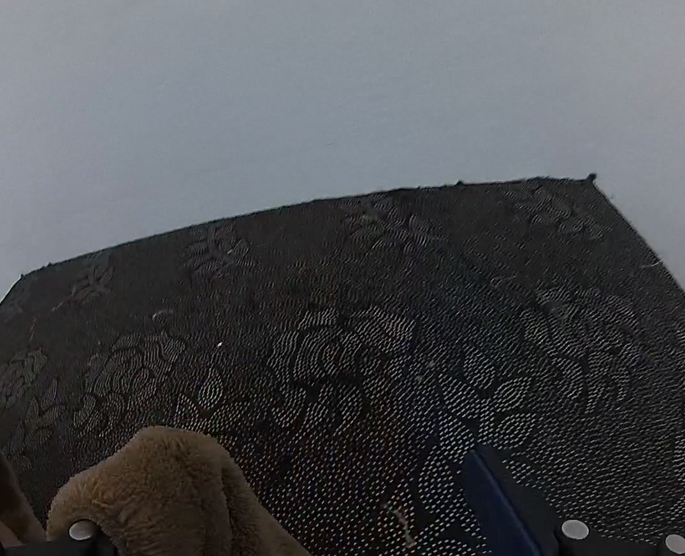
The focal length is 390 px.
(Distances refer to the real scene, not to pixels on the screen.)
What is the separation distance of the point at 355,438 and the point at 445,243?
0.582 ft

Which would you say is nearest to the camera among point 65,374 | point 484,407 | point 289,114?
point 484,407

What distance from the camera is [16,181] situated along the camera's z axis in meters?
0.404

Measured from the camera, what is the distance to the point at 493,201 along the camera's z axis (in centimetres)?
34.9

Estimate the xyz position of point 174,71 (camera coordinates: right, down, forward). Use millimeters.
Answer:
(-166, -218, 340)

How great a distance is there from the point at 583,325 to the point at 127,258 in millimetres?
421

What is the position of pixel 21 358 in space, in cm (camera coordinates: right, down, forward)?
(-31.7, 6.6, 29.2)

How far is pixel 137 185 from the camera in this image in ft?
1.382

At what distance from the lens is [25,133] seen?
0.361 m

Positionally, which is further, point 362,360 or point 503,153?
point 503,153

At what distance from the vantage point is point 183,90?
0.356 meters

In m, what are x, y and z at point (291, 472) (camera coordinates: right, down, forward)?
(-0.025, 0.097, 0.181)

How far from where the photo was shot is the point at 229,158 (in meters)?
0.408

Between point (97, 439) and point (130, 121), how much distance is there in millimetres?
335

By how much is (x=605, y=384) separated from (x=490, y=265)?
124 mm

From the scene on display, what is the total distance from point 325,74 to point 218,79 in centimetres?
10.6

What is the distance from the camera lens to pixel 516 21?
296 mm

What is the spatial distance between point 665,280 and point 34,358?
1.791 ft

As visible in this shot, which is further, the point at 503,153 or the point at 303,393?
the point at 503,153

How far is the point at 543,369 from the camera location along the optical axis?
0.201 m

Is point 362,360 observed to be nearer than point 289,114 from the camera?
Yes

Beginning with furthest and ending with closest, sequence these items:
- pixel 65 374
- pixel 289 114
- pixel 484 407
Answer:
pixel 289 114
pixel 65 374
pixel 484 407

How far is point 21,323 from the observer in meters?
0.339
